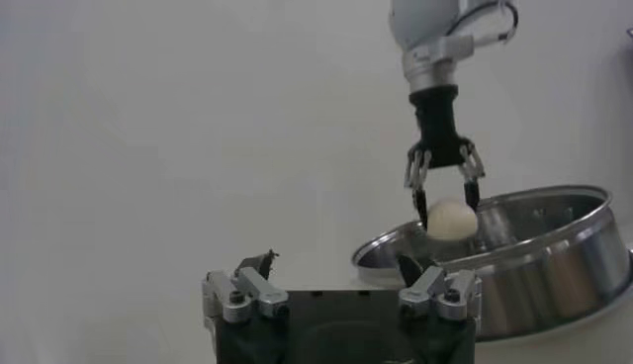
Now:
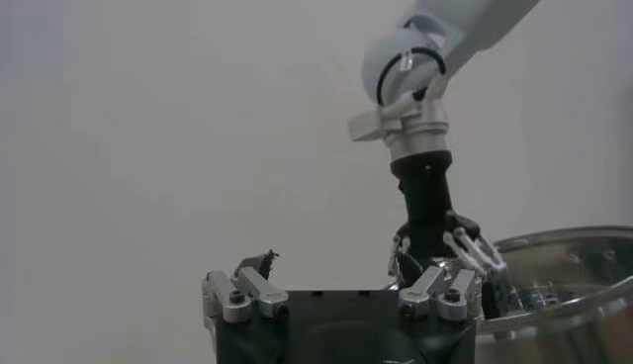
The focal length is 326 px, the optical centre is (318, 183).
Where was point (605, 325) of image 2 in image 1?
[551, 263]
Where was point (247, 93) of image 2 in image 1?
[234, 56]
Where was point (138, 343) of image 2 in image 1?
[132, 299]
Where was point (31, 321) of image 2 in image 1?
[25, 278]
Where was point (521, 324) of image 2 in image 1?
[482, 263]
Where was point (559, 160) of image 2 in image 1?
[535, 130]
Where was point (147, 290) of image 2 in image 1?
[139, 249]
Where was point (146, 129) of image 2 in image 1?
[132, 90]
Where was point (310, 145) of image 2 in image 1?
[296, 110]
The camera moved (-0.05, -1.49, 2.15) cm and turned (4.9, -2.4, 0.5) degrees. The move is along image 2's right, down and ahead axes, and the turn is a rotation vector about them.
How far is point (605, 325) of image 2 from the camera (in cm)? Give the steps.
Same point in image 1: (551, 263)
Lens distortion: small
Corrected for the turn = (551, 263) rotated by (-4.9, 2.4, -0.5) degrees = (580, 294)
Parallax in y = 294 - 325 = -31 px
Pixels from centre = 294 - 183 = 111 px
Depth = (focal length × move down - pixels from centre × move ahead) / parallax = (326 × (-1.49) - 111 × 2.15) / (-31) = (-485.74 - 238.65) / (-31) = -724.39 / (-31) = 23.4 cm
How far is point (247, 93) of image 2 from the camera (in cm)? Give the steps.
Same point in image 1: (234, 56)
Lens distortion: small
Corrected for the turn = (234, 56) rotated by (-4.9, 2.4, -0.5) degrees = (250, 89)
Parallax in y = 89 - 93 = -4 px, too small to triangulate
Estimated depth ≈ 63.6 cm
